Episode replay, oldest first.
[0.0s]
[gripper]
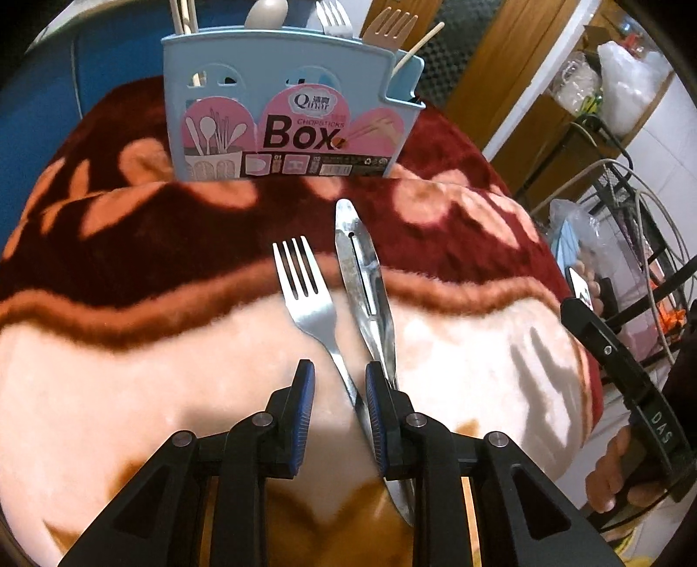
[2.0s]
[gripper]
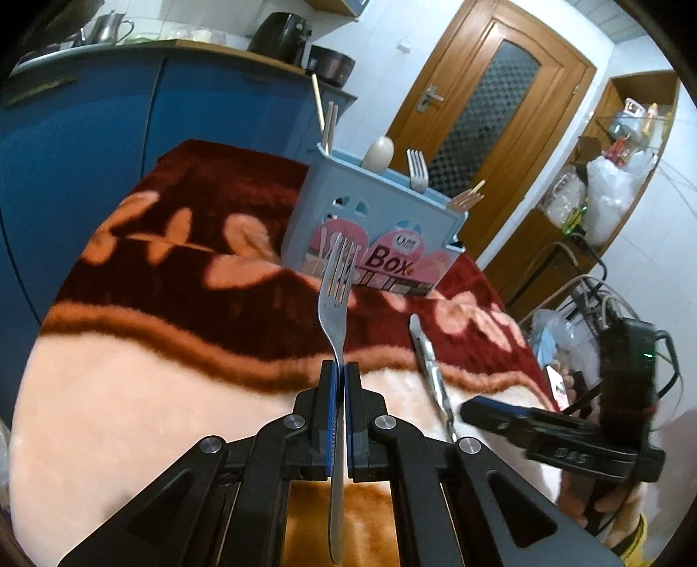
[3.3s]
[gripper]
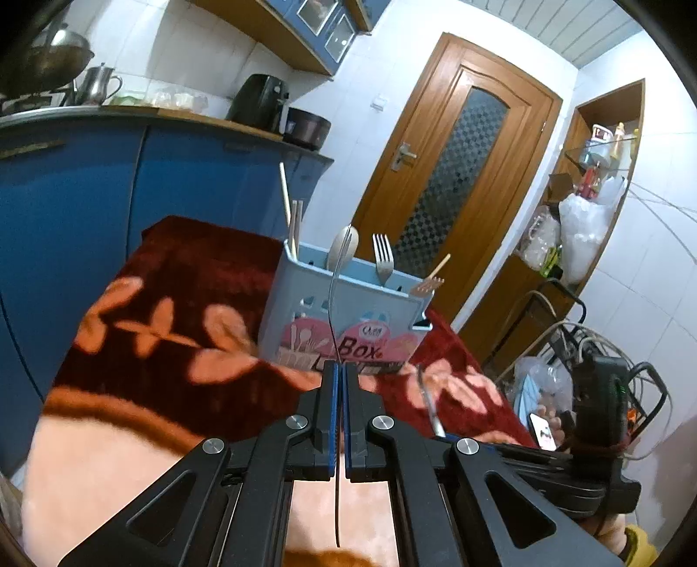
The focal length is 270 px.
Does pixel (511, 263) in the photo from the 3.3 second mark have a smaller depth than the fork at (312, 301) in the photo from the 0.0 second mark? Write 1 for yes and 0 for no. 0
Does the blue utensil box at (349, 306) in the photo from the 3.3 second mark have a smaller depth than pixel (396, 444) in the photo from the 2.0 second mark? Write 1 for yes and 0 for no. 0
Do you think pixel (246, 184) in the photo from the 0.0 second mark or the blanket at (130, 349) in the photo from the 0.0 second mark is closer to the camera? the blanket at (130, 349) in the photo from the 0.0 second mark
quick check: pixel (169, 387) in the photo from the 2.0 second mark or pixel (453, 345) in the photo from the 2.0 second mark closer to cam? pixel (169, 387) in the photo from the 2.0 second mark
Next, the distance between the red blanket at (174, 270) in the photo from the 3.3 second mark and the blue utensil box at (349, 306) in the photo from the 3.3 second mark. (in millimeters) about 241 millimetres
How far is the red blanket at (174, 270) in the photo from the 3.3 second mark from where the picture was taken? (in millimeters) about 308 millimetres
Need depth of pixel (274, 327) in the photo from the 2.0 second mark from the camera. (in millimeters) about 192 millimetres
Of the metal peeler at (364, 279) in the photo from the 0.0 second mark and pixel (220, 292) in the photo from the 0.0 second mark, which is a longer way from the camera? the metal peeler at (364, 279) in the photo from the 0.0 second mark
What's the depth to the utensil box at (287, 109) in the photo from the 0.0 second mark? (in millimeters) about 136 millimetres
